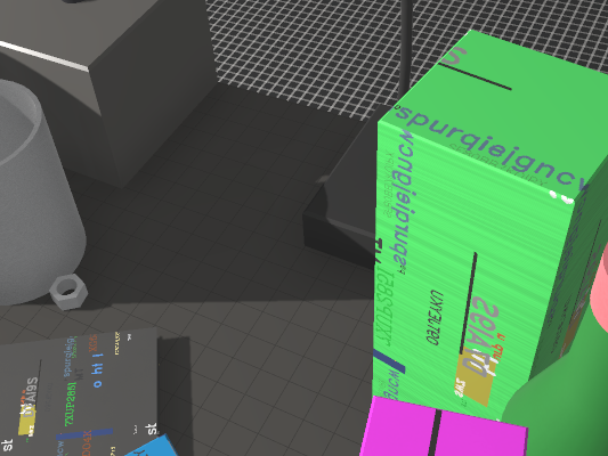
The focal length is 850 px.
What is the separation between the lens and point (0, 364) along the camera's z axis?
479 mm

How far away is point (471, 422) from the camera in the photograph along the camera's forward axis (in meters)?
0.235

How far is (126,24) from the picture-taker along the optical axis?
537mm

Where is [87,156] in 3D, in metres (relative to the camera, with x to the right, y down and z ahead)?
(-0.149, -0.049, 0.575)

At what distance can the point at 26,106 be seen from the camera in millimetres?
501

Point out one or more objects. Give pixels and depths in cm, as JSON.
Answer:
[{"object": "nut", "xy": [66, 285], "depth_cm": 52.3}, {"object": "box", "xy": [494, 219], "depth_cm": 31.4}]

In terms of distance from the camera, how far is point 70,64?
0.513 metres

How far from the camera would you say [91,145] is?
1.845 feet

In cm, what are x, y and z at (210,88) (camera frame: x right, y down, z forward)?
(-7.2, -10.7, 64.9)

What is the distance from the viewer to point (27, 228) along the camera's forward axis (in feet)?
1.589

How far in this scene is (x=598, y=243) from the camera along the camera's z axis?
36.0 cm
